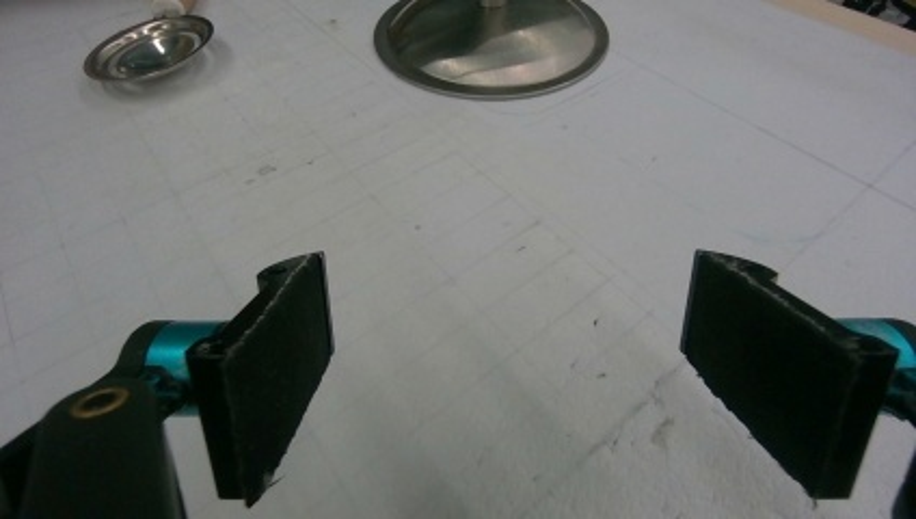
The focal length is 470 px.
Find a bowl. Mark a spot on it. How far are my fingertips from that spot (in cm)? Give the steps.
Where the fingertips would meet: pixel (494, 286), depth ≈ 11.2 cm
Bowl: pixel (150, 44), depth ≈ 28.6 cm
Forward = object depth - fingertip depth = 28.6 - 11.2 = 17.4 cm
Right of the fingertips ≈ -19.7 cm
Down from the fingertips ≈ -13.8 cm
Total distance = √(forward² + right² + down²) = √(17.4² + (-19.7)² + (-13.8)²) = 29.7 cm
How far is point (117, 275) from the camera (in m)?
0.189
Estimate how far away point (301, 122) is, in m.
0.247
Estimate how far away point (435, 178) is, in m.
0.219
